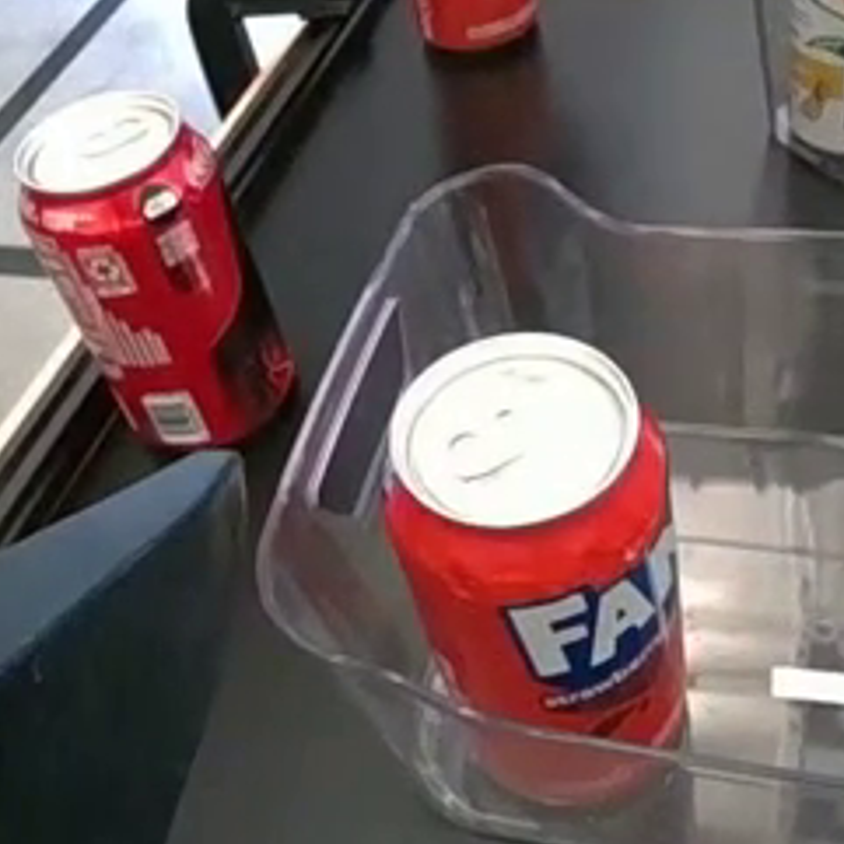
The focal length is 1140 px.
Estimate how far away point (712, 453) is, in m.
0.39
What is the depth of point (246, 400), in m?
0.41
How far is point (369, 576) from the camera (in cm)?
28.9
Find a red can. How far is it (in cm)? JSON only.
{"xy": [534, 548], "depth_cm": 22.7}
